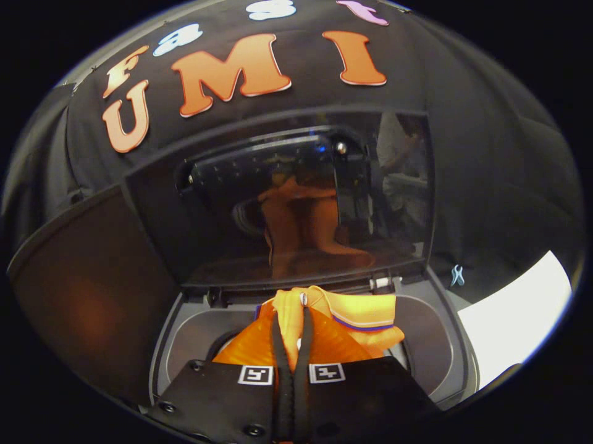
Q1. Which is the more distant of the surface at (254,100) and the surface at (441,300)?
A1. the surface at (254,100)

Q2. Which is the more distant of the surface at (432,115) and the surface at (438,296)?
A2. the surface at (432,115)

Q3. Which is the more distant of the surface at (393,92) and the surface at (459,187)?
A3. the surface at (459,187)

